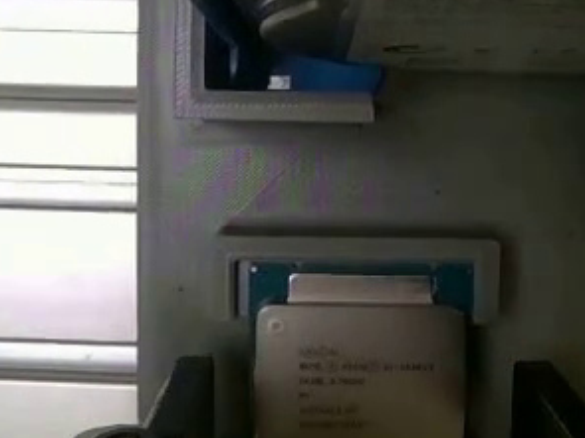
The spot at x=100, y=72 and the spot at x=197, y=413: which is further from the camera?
spot at x=100, y=72
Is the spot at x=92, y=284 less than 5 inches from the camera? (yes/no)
No
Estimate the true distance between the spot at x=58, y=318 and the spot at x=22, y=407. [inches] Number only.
0.9
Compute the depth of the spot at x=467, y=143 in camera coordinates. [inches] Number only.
6.4
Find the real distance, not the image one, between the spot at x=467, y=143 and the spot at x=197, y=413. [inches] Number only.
3.1
